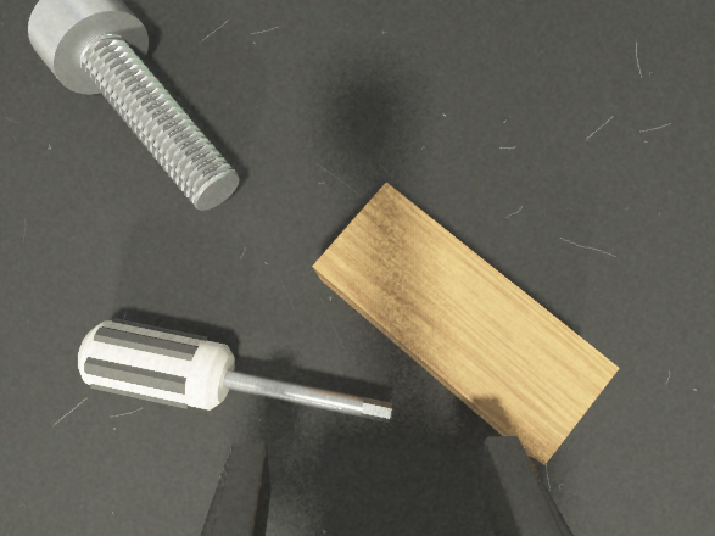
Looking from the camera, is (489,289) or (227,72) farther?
(227,72)

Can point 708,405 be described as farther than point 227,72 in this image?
No

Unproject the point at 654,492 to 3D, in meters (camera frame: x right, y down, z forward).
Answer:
(0.102, 0.077, 0.182)

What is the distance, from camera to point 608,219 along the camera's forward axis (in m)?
0.20

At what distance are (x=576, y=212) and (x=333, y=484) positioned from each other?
13.5cm

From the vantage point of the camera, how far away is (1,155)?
0.21 metres

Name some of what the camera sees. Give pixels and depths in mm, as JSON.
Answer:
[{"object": "screwdriver", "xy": [193, 372], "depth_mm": 169}, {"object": "bolt", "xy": [102, 54], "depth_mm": 184}, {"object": "block", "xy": [465, 323], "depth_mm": 162}]

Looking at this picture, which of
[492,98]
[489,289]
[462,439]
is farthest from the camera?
[492,98]

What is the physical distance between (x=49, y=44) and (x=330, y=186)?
11.1cm

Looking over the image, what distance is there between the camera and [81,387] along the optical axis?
0.19 meters

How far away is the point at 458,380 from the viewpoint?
6.26 inches

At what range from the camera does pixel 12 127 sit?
211mm

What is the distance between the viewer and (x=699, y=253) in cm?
19.5

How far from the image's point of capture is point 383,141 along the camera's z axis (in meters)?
0.21

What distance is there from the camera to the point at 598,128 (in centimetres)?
20.5

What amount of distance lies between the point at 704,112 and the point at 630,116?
1.12 inches

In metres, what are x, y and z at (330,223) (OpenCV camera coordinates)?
(-0.010, -0.017, 0.201)
